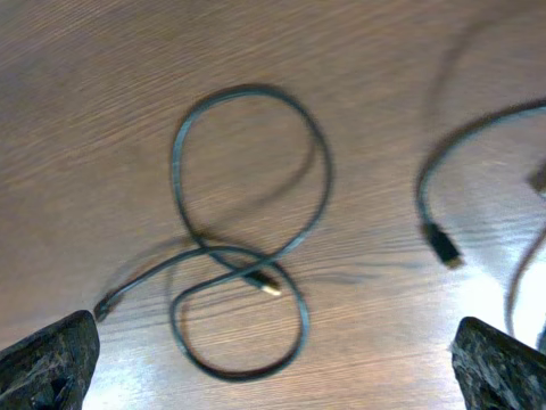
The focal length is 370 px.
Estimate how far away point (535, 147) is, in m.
0.255
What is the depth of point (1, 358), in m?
0.070
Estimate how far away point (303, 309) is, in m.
0.317
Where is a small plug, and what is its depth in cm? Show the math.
Pixel: (443, 245)
Edge pixels: (427, 224), (457, 267)
Size in the image = √((457 - 427)² + (267 - 224)²) = 52 px
Physical size ≈ 4.1 cm
Depth = focal length × physical size / size in the image = 370 × 4.1 / 52 = 29.2 cm
